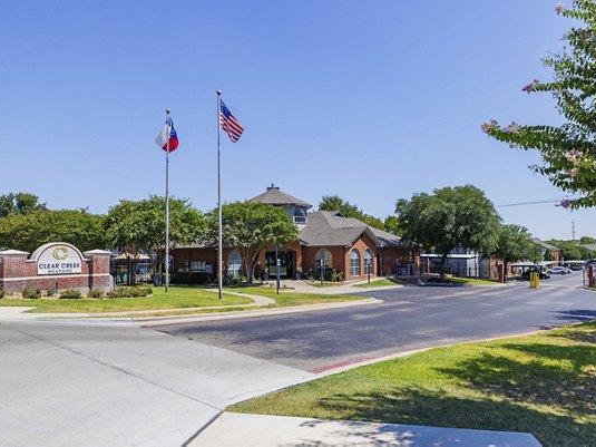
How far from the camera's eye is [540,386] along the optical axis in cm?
851

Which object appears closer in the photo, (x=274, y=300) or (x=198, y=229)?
(x=274, y=300)

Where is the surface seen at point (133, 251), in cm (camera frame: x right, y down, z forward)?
(-1291, 218, 3674)

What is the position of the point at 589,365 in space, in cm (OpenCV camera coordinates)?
(637, 309, 1040)

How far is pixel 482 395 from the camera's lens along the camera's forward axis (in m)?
7.86

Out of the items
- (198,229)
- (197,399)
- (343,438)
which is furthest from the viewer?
(198,229)

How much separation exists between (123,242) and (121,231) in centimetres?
99

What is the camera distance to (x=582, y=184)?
230 inches

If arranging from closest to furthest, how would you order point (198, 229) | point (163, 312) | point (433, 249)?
point (163, 312)
point (198, 229)
point (433, 249)

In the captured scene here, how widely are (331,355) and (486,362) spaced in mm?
3545

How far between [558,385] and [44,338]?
11857 millimetres

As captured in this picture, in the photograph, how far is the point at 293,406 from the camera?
708 centimetres

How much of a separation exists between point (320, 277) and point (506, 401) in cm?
3519

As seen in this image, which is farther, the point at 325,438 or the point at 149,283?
the point at 149,283

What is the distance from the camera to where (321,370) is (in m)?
10.0

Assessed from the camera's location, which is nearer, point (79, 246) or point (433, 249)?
point (79, 246)

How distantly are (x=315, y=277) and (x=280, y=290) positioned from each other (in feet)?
32.7

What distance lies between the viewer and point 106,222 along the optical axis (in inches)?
1543

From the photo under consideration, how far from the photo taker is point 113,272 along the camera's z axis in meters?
38.2

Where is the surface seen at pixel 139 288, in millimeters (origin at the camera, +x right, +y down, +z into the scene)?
(-7987, 3261, 23692)

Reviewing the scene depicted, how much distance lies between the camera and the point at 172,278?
42361 mm

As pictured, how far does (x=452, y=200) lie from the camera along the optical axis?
49.9m

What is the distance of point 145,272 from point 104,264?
2379cm
